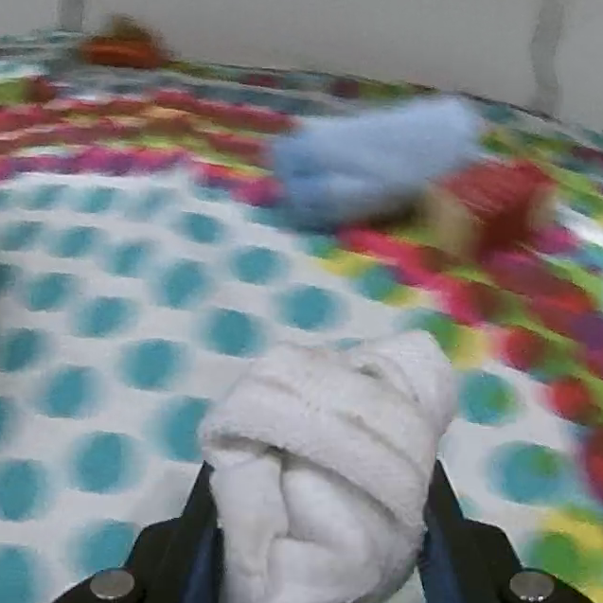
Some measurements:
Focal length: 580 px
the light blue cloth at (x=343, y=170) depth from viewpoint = 26.0 cm.
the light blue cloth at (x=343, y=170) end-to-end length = 9.5 cm.
